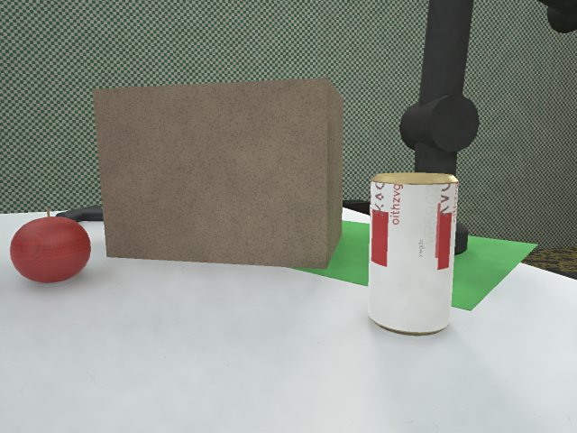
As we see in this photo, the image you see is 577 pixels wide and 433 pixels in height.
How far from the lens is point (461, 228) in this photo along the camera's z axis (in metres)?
0.542

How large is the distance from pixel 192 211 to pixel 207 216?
0.84 inches

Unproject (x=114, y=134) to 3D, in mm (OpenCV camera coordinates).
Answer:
(-222, -104, 518)

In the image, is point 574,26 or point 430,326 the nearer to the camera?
point 430,326

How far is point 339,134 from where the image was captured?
59.1 cm

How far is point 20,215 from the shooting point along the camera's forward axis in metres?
0.929

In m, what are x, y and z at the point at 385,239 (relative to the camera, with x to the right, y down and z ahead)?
(0.074, 0.018, 0.308)

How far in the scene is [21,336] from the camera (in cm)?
31.9

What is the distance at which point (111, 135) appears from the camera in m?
0.519

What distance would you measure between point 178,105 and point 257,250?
0.656 ft

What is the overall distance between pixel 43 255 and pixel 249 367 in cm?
27.4

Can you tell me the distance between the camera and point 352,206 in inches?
112.35

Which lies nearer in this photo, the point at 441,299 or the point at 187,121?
the point at 441,299

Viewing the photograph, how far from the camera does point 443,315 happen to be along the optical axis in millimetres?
312

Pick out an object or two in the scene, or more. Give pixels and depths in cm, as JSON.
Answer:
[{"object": "can", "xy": [412, 252], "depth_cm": 29.8}]

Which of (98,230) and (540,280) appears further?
(98,230)

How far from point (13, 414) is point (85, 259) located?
24.6 cm

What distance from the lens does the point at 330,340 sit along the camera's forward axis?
30.6 cm
